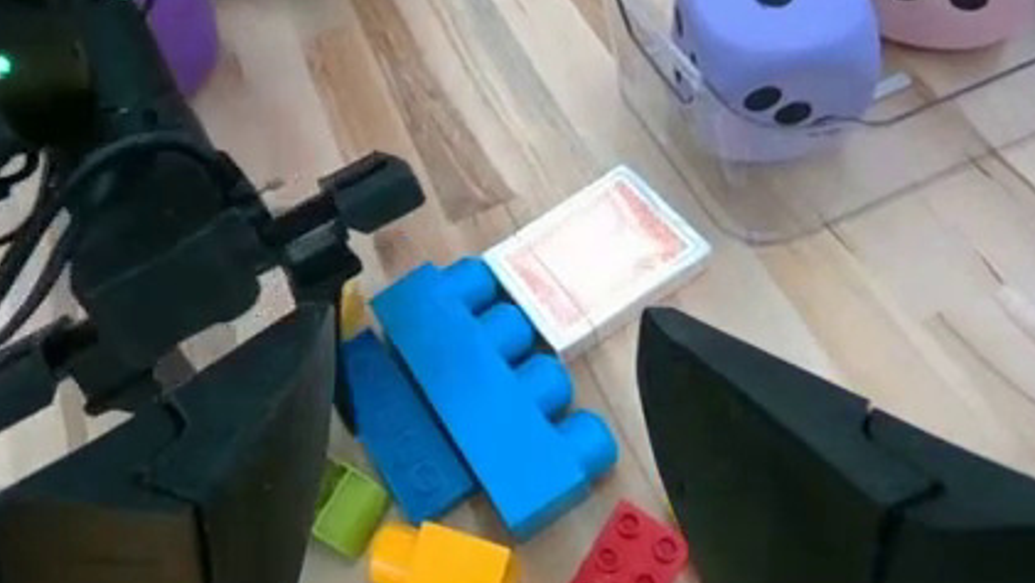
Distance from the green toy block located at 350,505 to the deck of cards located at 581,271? 152 mm.
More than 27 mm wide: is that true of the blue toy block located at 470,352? Yes.
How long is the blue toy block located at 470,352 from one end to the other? 130 mm.
